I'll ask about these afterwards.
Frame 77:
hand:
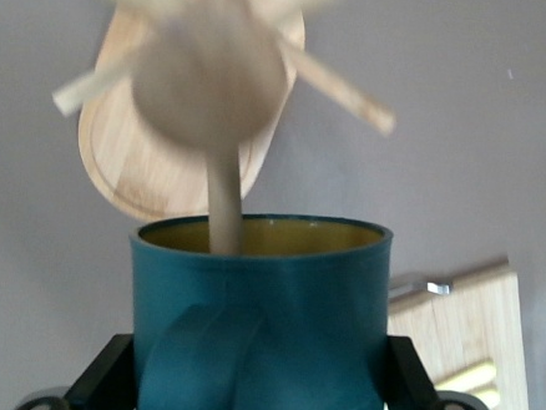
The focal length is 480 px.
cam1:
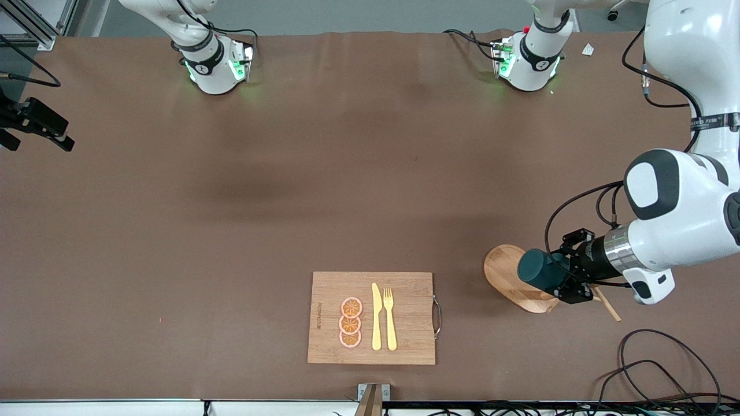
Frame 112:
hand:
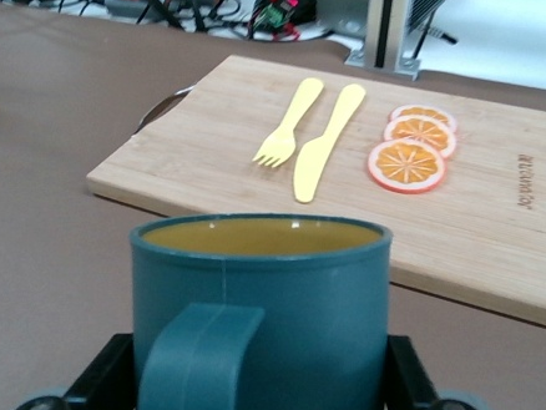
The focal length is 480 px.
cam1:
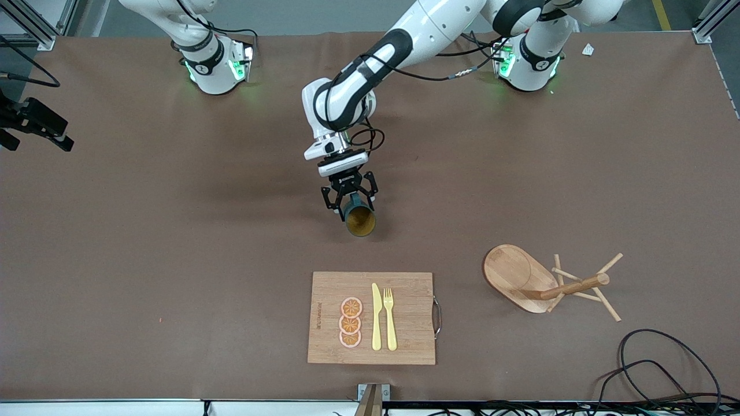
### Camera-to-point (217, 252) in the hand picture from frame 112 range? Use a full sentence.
Looking through the camera, point (217, 252) in the hand picture from frame 112 is about 15.7 cm away.

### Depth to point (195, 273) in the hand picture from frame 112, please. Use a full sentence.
The depth of point (195, 273) in the hand picture from frame 112 is 10.8 cm.

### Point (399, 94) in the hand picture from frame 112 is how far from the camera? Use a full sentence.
The z-distance from the camera to point (399, 94) in the hand picture from frame 112 is 45.4 cm.

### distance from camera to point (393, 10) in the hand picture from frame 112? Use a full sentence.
The distance between the lens and point (393, 10) in the hand picture from frame 112 is 47.9 cm.

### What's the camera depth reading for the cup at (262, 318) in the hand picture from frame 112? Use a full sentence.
The distance from the camera to the cup at (262, 318) in the hand picture from frame 112 is 10.6 cm.

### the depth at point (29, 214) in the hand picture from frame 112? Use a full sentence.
From the lens, point (29, 214) in the hand picture from frame 112 is about 35.3 cm away.

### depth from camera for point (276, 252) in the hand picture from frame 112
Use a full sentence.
Seen from the camera, point (276, 252) in the hand picture from frame 112 lies at a depth of 15.7 cm.

